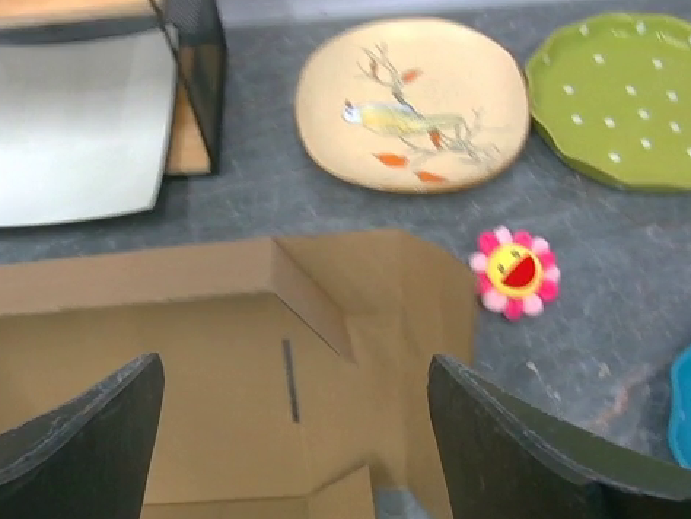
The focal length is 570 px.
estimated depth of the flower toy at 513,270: 41.7 cm
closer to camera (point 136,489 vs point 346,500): point 136,489
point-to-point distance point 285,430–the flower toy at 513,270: 20.0 cm
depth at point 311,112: 49.6 cm
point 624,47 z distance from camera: 53.9 cm
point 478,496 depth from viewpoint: 10.8 cm
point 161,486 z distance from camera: 34.6 cm
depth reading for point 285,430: 33.3 cm
